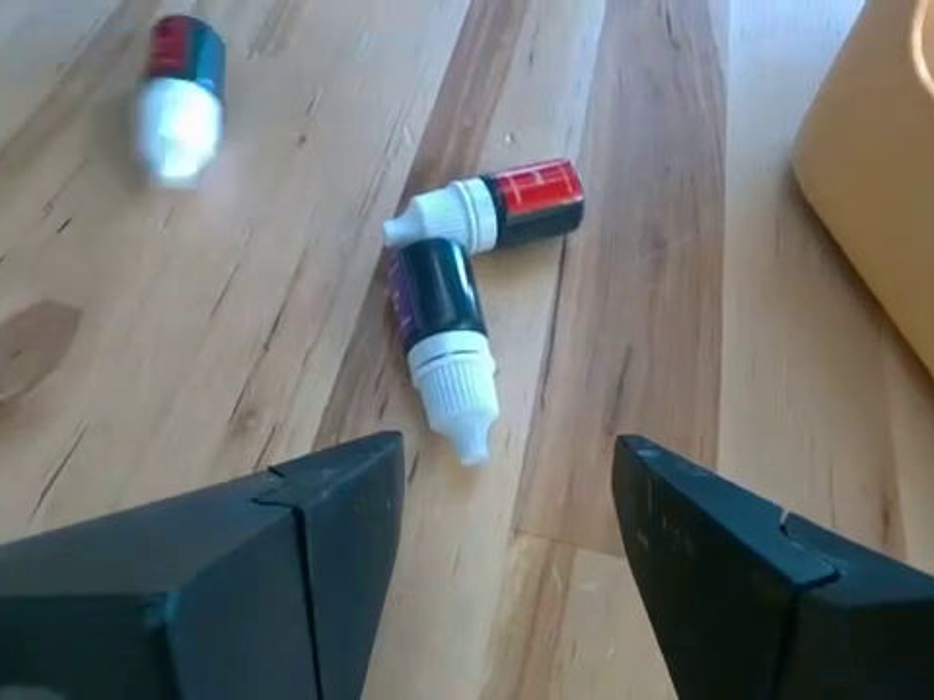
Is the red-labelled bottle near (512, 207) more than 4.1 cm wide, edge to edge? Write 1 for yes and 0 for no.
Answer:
0
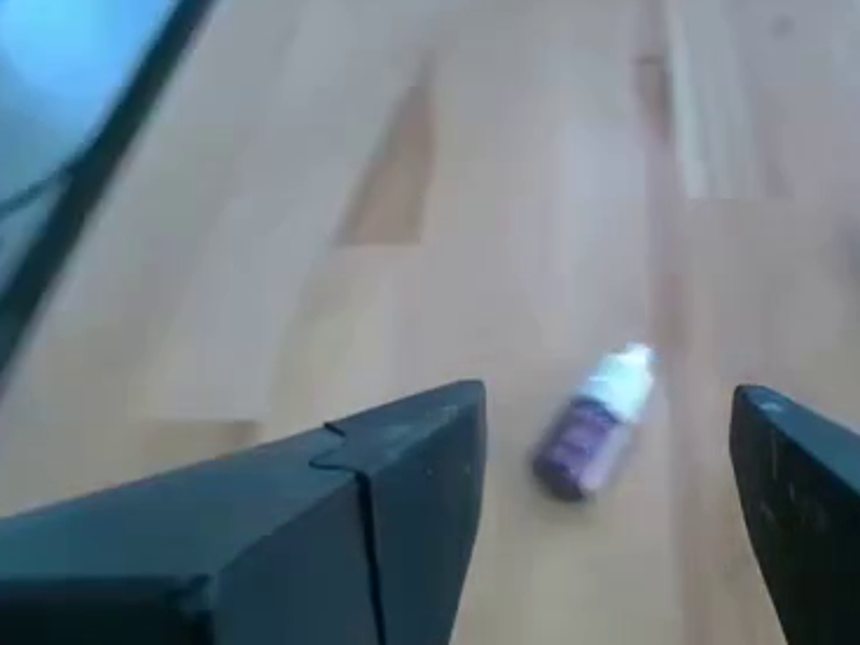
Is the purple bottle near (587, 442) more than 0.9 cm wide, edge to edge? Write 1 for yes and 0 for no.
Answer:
1
